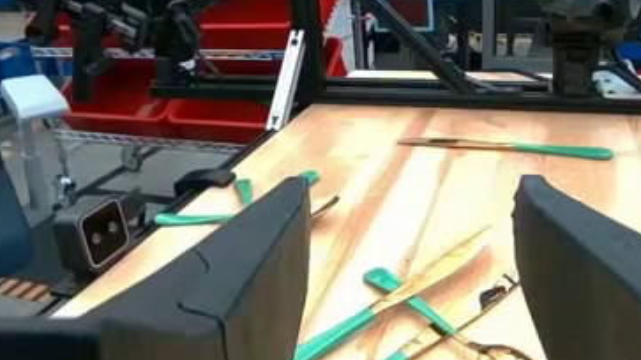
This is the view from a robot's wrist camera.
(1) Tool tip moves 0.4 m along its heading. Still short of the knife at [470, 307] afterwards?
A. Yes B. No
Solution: B. No
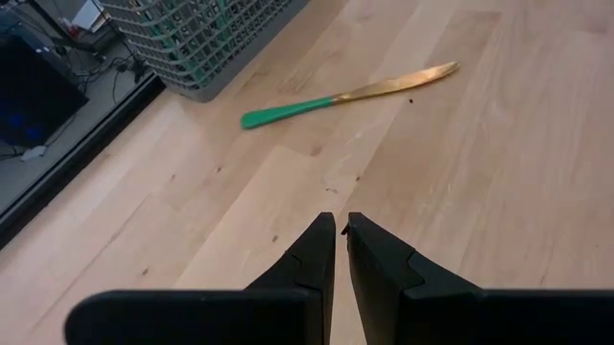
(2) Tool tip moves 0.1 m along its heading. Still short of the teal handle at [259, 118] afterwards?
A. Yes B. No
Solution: A. Yes
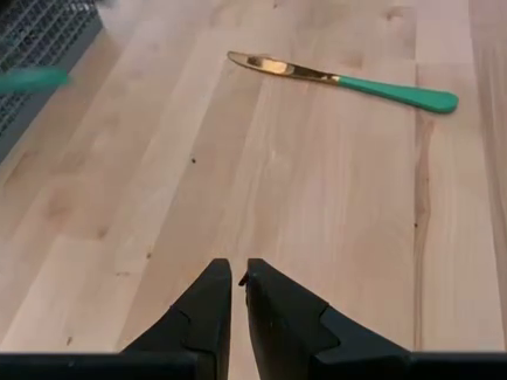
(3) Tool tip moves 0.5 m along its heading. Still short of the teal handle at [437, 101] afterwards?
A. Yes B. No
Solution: B. No
